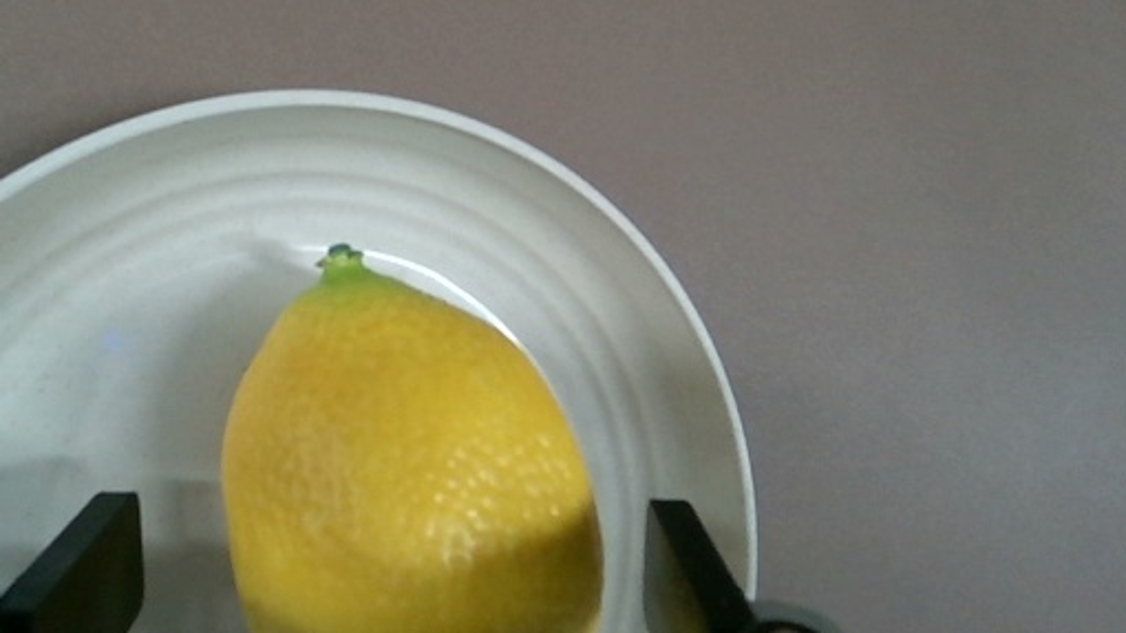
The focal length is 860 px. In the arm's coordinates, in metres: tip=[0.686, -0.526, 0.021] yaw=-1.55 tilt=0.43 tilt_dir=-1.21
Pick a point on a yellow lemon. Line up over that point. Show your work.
Yellow lemon: at (409, 495)
Spot straight below the gripper: (394, 540)
Offset right in the image ≈ -0.012 m
Offset up in the image ≈ 0.019 m
Image right, in the arm's axes = (cos(yaw), sin(yaw)) = (cos(-1.55), sin(-1.55)) = (0.021, -1.000)
Image up, in the arm's axes = (-sin(yaw), cos(yaw)) = (1.000, 0.021)
Move = offset right · image right + offset up · image up = -0.012 · (0.021, -1.000) + 0.019 · (1.000, 0.021) = (0.019, 0.012) m
Target = tip + move = (0.686, -0.526) + (0.019, 0.012) = (0.705, -0.514) m
Distance to move = √(0.019² + 0.012²) = 0.022 m
Lined up before the move (within 0.02 m)? 0.022 ≥ 0.02, so no
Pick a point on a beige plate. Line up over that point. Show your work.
Beige plate: at (23, 318)
Spot straight below the gripper: (394, 540)
Offset right in the image ≈ -0.065 m
Offset up in the image ≈ 0.044 m
Image right, in the arm's axes = (cos(yaw), sin(yaw)) = (cos(-1.55), sin(-1.55)) = (0.021, -1.000)
Image up, in the arm's axes = (-sin(yaw), cos(yaw)) = (1.000, 0.021)
Move = offset right · image right + offset up · image up = -0.065 · (0.021, -1.000) + 0.044 · (1.000, 0.021) = (0.043, 0.066) m
Target = tip + move = (0.686, -0.526) + (0.043, 0.066) = (0.729, -0.460) m
Distance to move = √(0.043² + 0.066²) = 0.079 m
Lined up before the move (within 0.02 m)? 0.079 ≥ 0.02, so no
